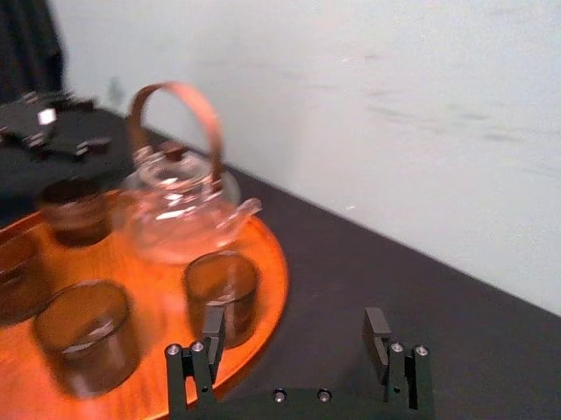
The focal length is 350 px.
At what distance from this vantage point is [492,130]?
1.187 ft

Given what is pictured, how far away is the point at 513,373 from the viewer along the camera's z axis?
0.31 meters

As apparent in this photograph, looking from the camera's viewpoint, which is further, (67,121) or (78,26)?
(78,26)

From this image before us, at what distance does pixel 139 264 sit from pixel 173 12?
0.47 metres

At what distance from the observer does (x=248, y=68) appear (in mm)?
545

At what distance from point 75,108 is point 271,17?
0.29 m

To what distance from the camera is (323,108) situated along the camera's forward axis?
0.48 meters

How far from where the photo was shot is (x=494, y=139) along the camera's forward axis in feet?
1.19

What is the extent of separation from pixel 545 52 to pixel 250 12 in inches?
14.84

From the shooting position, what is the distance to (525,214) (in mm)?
369

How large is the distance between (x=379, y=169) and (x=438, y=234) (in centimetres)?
11.3

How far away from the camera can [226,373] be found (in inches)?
11.05

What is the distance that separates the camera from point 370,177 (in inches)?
18.63

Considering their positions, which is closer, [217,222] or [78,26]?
[217,222]

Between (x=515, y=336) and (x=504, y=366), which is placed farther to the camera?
(x=515, y=336)

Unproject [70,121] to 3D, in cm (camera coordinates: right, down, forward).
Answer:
(-47.6, -21.2, 76.8)

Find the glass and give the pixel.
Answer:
[221, 293]

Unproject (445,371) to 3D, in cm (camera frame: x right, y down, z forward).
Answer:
(14.5, 13.9, 30.4)
